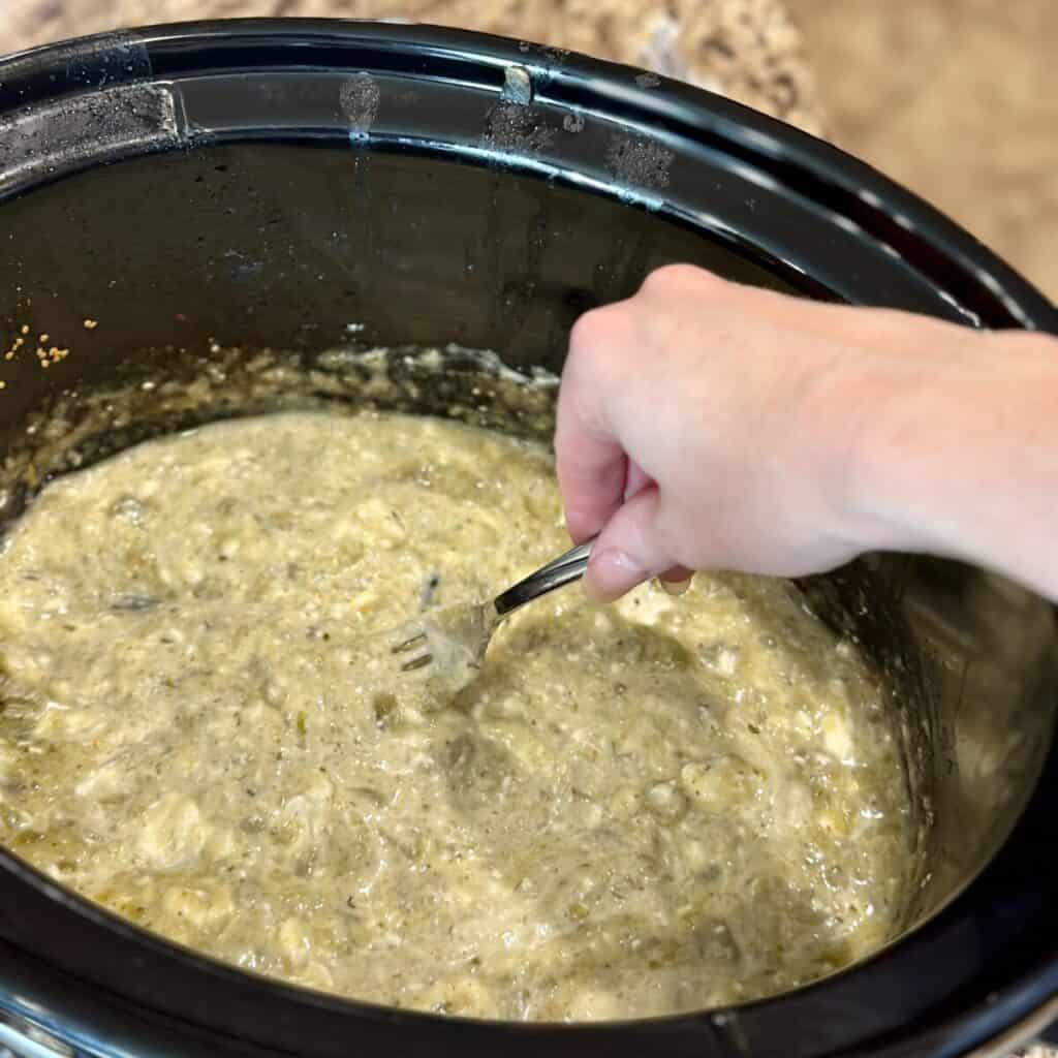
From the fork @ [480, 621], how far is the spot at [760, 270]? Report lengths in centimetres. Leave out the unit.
12.1
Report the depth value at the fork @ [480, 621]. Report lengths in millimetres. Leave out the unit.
495
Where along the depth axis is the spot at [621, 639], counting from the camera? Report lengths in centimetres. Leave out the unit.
51.8
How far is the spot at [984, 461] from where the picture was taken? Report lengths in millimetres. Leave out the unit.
321
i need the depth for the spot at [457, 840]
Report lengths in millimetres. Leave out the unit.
464
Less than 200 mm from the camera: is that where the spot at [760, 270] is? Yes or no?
no
